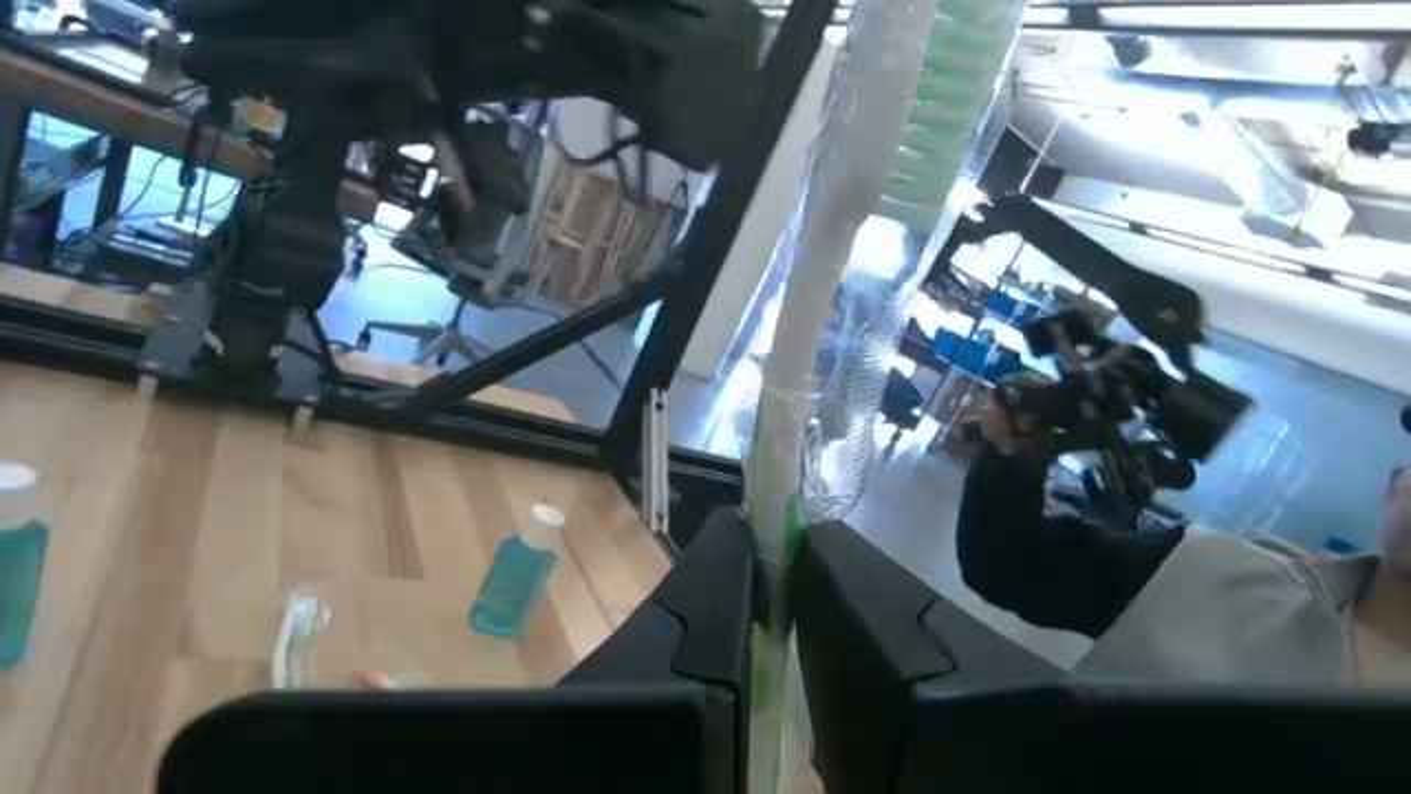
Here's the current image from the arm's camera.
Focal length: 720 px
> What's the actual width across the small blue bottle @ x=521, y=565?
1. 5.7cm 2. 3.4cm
2.
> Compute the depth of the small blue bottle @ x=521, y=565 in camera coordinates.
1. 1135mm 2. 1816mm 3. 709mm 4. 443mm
4.
